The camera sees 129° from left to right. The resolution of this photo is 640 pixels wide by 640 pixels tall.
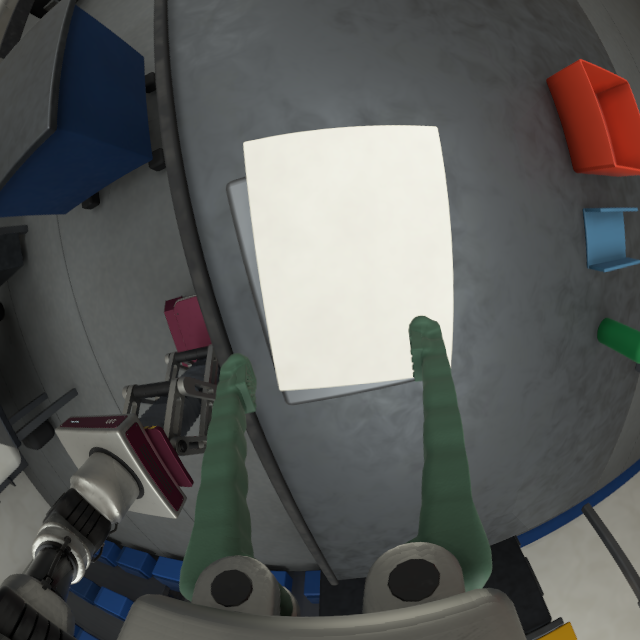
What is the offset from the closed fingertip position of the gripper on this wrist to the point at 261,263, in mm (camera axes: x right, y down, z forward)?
(-70, -82, 130)

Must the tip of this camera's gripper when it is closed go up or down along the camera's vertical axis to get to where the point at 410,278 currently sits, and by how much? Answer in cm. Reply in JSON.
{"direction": "up", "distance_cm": 6.6}

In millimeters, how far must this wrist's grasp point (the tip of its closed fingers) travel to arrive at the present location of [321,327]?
149

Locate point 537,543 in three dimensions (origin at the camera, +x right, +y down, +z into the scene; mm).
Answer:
(2599, 2671, 1919)

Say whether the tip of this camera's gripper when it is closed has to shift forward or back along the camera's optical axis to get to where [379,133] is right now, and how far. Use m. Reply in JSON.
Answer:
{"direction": "forward", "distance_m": 0.085}

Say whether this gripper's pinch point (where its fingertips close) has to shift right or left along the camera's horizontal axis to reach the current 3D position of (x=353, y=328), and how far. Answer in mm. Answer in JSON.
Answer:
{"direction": "right", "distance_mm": 32}

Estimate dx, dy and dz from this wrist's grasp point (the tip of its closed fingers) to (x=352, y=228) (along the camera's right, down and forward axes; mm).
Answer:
(28, -117, 116)

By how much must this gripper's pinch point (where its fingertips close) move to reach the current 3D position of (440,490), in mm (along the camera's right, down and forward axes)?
(22, 20, -118)

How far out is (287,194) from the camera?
280 millimetres

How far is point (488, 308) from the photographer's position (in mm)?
453

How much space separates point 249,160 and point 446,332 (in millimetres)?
299

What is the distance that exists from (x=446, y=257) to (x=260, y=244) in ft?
0.678

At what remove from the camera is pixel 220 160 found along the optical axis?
39.7 centimetres

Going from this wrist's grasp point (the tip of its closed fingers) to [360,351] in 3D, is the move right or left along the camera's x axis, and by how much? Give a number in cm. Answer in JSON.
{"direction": "right", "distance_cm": 4.1}

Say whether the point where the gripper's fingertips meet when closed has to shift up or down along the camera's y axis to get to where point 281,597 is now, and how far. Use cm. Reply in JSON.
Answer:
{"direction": "down", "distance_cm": 3.7}

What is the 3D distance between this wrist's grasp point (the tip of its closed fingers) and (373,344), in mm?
162

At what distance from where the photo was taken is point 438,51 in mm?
319

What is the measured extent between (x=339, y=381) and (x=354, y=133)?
0.286 metres

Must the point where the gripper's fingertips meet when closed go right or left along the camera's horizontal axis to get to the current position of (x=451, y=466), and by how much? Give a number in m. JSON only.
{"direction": "right", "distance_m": 0.027}

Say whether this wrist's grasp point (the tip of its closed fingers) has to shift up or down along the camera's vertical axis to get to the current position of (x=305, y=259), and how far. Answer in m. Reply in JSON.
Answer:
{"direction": "up", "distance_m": 0.085}
